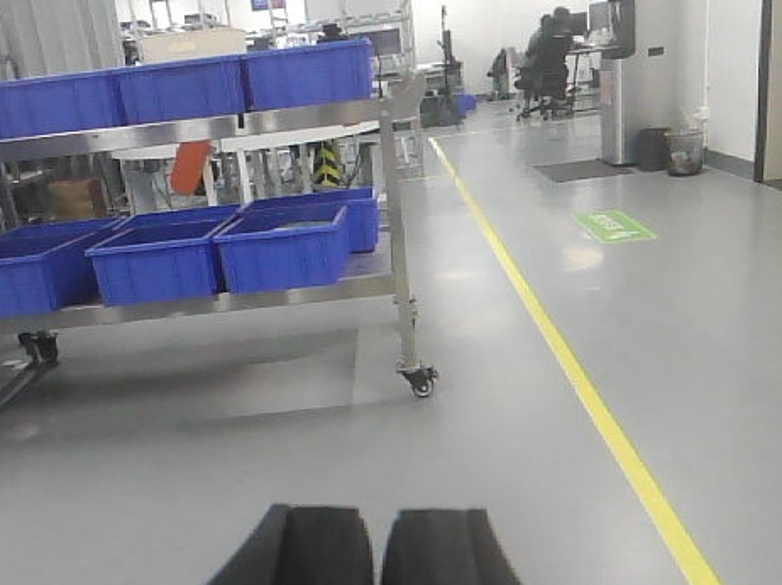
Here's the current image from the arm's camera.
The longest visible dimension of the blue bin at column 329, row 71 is 0.33 metres.
